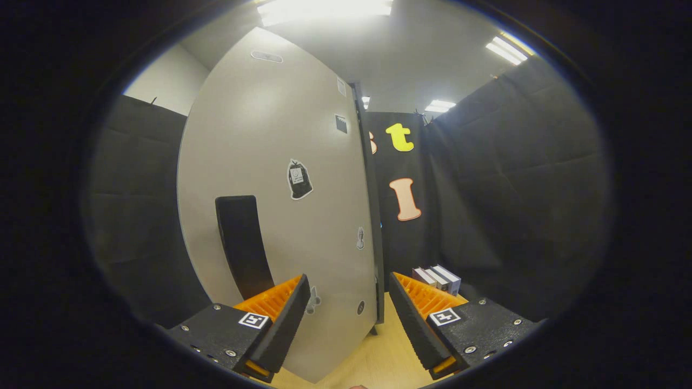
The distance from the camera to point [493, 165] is 643 mm.
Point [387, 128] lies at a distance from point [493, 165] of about 795 mm.
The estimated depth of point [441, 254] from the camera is 1046 mm.
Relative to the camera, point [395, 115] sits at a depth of 1164 mm.
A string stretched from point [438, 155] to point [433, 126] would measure 255 mm.
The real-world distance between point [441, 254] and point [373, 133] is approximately 1113 mm.
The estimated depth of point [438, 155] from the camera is 1085 mm.
